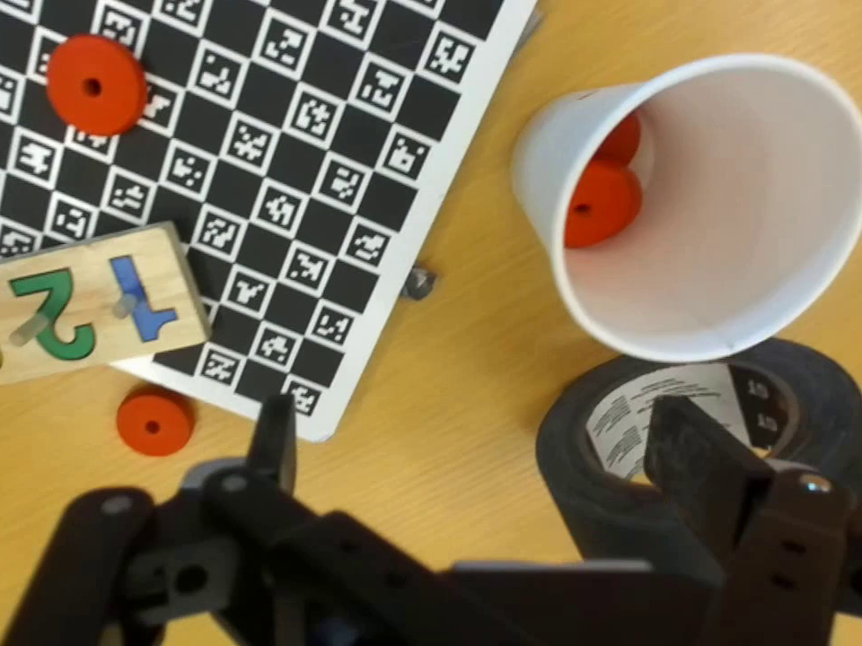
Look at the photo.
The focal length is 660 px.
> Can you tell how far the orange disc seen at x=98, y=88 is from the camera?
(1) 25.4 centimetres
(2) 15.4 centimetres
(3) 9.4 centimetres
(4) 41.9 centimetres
(1)
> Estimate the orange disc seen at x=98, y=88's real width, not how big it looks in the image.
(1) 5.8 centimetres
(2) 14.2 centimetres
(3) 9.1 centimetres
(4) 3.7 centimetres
(4)
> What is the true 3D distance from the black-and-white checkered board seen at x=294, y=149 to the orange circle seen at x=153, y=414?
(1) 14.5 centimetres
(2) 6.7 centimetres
(1)
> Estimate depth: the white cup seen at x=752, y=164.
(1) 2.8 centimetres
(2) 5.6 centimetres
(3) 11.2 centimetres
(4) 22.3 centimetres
(4)
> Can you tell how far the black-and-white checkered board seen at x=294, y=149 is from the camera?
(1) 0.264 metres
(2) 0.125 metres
(1)
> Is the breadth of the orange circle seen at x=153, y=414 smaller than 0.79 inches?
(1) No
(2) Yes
(1)
